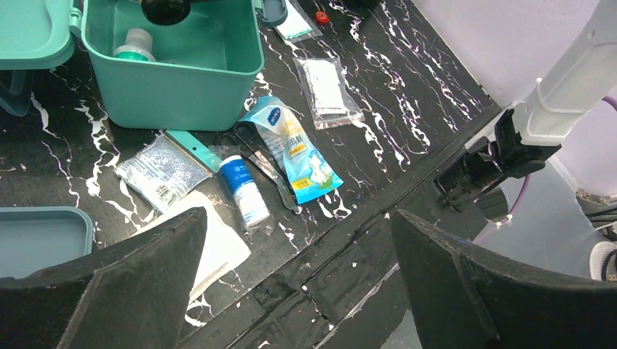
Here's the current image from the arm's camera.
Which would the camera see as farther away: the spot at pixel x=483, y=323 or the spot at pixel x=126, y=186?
the spot at pixel x=126, y=186
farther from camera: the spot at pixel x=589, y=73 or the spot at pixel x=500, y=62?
the spot at pixel x=500, y=62
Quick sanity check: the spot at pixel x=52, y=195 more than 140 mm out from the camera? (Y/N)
Y
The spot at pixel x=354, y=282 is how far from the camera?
approximately 407 mm
